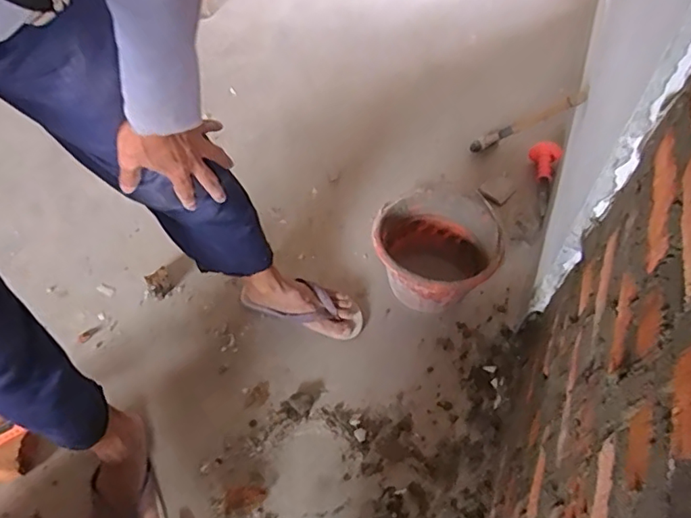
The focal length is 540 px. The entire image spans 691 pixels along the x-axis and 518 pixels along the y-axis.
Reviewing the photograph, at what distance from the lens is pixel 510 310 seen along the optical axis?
1.114m

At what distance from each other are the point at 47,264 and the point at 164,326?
294 millimetres

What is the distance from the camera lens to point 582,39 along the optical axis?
1.611m

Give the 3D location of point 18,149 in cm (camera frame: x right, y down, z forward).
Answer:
(-75.9, -25.3, 125.7)

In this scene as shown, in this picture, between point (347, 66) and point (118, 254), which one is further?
point (347, 66)

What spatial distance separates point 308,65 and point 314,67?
18 mm

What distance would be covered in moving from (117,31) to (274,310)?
673mm

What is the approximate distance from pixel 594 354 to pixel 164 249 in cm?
90.2

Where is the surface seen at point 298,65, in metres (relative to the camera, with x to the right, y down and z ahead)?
(-0.146, -0.602, 1.689)

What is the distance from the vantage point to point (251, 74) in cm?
161.4

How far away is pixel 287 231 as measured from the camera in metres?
1.242

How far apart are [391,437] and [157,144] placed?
626mm

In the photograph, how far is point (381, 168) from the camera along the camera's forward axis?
4.663 feet

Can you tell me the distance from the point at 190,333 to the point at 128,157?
0.534 m

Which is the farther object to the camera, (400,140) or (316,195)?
(400,140)

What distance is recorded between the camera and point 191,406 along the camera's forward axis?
0.984 m

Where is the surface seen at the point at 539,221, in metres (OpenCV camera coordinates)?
(0.450, -0.087, 1.259)

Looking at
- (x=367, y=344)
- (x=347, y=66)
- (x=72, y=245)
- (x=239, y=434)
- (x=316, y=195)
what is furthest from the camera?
(x=347, y=66)

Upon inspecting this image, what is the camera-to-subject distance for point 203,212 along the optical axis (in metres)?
0.762

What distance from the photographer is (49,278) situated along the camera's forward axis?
1.112 m

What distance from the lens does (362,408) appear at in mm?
976

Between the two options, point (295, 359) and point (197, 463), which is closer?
point (197, 463)

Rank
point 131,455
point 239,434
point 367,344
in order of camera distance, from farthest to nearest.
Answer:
point 367,344 → point 239,434 → point 131,455
